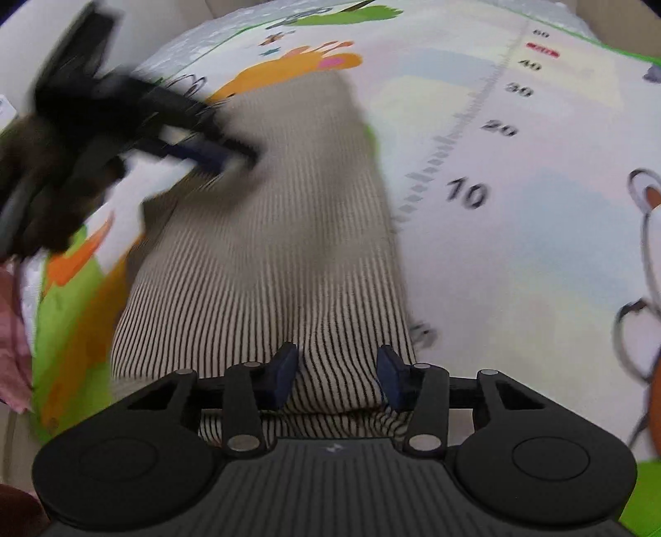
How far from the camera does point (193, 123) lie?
16.4cm

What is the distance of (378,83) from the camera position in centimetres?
30.0

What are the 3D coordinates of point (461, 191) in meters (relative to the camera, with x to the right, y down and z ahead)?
(0.091, -0.065, 0.204)

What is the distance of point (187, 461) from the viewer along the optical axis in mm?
48

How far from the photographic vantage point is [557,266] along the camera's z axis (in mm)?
162

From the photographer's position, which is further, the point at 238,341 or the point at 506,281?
the point at 506,281

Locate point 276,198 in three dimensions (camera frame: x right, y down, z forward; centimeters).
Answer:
(-4.2, -5.8, 20.7)

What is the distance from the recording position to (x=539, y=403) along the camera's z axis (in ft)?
0.219

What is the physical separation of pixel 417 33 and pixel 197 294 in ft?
1.611

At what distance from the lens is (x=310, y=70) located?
0.342 m

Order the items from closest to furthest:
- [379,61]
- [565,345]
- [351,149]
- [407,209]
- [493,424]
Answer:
[493,424] < [565,345] < [407,209] < [351,149] < [379,61]

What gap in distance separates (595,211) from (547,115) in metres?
0.127

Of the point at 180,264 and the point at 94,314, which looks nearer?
the point at 180,264

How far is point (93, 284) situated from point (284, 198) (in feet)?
0.834

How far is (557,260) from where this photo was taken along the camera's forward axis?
164 mm

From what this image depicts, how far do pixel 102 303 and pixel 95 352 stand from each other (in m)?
0.053

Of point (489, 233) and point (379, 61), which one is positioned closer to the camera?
point (489, 233)

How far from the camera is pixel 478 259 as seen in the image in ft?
0.590

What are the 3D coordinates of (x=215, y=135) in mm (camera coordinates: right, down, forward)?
(-83, -101, 184)

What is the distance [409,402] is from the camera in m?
0.091

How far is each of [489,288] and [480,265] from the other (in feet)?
0.053

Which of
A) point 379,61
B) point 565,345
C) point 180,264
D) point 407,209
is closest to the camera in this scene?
point 565,345

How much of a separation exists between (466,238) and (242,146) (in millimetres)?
173
